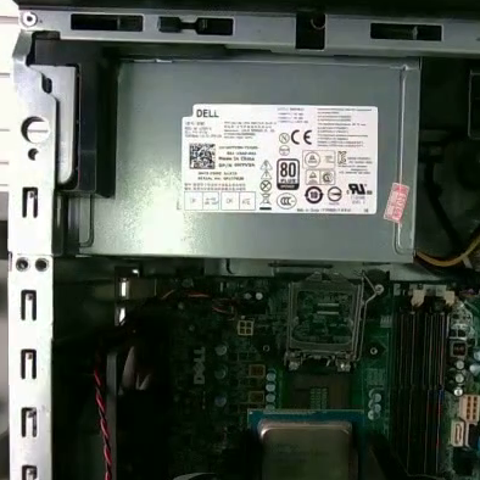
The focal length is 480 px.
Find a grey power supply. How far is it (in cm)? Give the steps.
Pixel: (267, 160)
Edges: (117, 153), (415, 161)
Size in pixels = sqrt((415 - 117)^2 + (161 - 153)^2) = 298 px
Physical size: about 11.8 cm
Distance = focal length * physical size / size in pixels = 480 * 11.8 / 298 = 19.0 cm
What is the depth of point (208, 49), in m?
0.182
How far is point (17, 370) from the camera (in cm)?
17.9
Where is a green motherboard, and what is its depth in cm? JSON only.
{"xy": [230, 362], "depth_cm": 33.7}
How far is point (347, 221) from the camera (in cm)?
19.3
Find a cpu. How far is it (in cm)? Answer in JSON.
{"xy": [305, 465], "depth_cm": 15.5}
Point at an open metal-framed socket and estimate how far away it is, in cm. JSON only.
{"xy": [323, 314], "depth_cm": 33.6}
